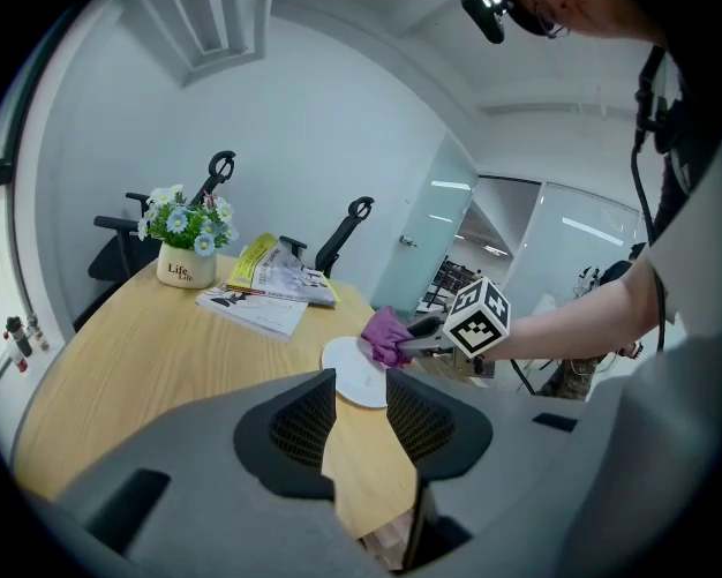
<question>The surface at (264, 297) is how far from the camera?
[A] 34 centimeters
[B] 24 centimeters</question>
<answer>[A]</answer>
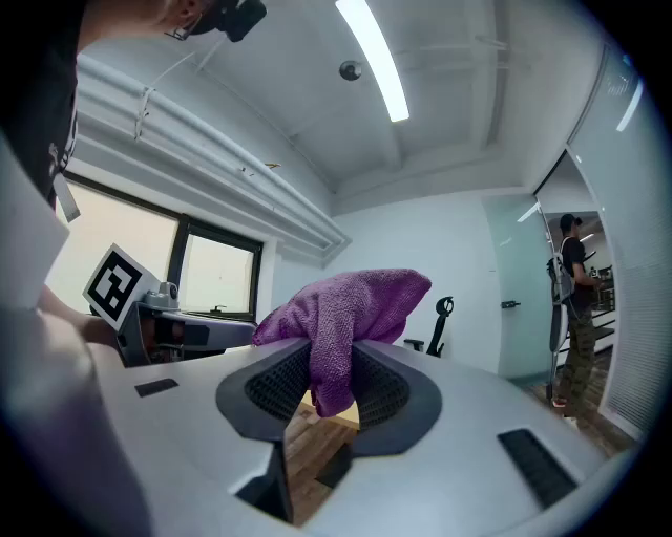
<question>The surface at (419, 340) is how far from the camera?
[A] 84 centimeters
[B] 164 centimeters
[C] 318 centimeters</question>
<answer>[B]</answer>
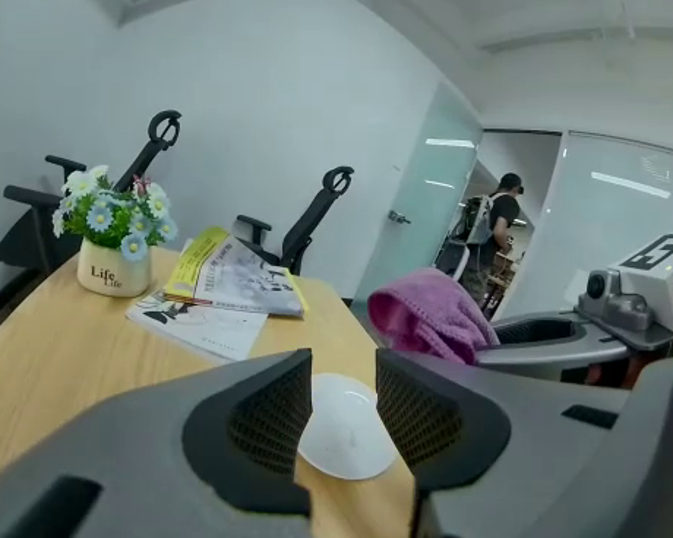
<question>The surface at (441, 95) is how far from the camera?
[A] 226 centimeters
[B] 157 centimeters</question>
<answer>[B]</answer>
